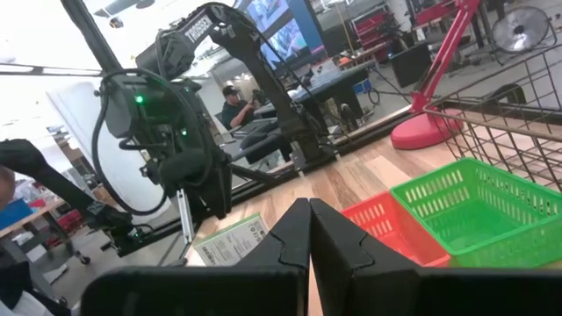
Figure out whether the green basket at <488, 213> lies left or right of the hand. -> right
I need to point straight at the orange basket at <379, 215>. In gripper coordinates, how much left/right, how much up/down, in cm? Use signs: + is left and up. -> -11.9, -14.7
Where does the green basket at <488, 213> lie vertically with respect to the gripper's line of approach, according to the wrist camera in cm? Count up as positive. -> -12.2
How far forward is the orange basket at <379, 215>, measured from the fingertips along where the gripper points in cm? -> 23.5
